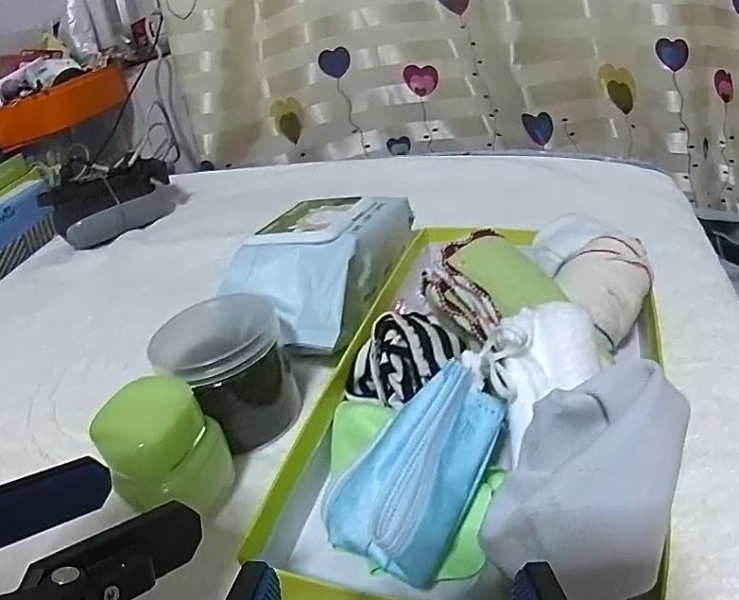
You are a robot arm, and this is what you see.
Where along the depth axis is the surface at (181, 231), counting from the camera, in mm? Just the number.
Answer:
601
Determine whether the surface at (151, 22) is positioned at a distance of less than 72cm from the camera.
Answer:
No.
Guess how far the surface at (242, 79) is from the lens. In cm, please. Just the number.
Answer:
80.4
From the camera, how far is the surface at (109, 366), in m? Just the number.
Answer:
0.395
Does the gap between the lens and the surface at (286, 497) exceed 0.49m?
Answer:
No.
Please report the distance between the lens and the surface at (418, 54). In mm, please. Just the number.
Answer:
792
